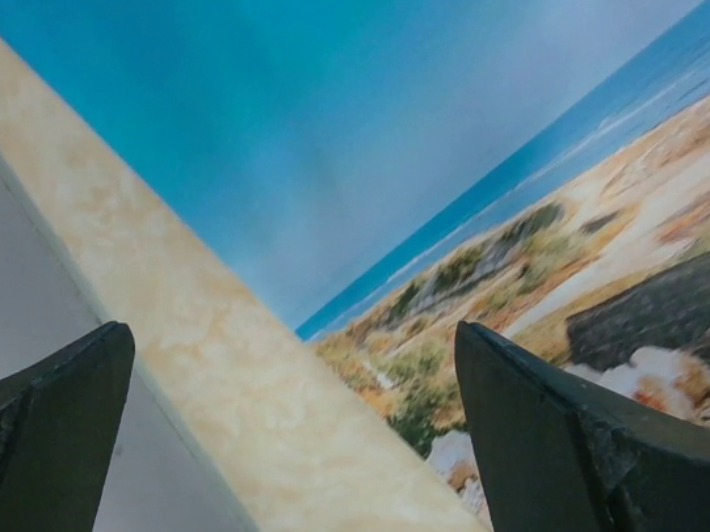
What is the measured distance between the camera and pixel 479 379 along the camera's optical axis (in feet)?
0.425

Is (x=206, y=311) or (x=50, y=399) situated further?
(x=206, y=311)

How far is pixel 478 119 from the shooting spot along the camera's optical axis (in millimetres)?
205

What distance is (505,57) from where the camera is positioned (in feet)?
0.637

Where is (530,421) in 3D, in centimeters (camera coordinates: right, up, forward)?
(3.0, -2.7, 10.4)

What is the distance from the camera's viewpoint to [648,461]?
7.1 centimetres

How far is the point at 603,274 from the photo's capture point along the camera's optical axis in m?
0.220

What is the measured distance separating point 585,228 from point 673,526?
0.524ft

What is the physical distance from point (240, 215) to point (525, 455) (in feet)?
0.548

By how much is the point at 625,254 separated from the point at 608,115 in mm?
51

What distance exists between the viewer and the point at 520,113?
201 mm

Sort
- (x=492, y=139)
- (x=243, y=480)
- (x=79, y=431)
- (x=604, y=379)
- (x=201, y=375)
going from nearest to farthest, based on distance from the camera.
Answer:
1. (x=79, y=431)
2. (x=492, y=139)
3. (x=604, y=379)
4. (x=201, y=375)
5. (x=243, y=480)

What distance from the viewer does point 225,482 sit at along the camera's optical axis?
1.062ft

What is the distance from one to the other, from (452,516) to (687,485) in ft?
0.819

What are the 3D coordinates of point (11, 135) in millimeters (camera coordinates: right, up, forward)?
(-162, 62, 249)

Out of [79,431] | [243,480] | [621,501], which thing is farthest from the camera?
[243,480]

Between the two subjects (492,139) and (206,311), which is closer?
(492,139)

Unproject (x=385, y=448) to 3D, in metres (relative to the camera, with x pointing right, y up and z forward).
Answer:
(0.014, -0.090, 0.283)

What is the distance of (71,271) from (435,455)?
8.57 inches

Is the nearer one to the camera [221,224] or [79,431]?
[79,431]

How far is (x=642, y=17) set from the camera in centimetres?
18.3

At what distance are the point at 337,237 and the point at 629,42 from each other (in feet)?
0.397

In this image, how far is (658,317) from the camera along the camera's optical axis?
22.3 centimetres
